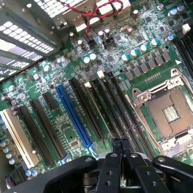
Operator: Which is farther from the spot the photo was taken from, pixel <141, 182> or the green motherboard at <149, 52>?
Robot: Probably the green motherboard at <149, 52>.
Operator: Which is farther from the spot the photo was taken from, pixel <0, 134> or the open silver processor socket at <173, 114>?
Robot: Probably pixel <0, 134>.
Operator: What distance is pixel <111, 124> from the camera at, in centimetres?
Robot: Pixel <111, 124> sits about 20.9 centimetres away.
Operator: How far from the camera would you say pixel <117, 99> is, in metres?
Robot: Somewhere near 0.205 metres.
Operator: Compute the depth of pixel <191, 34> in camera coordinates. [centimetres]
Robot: Close to 18.4 centimetres.
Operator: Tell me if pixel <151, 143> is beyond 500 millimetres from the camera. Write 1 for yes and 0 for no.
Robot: 0
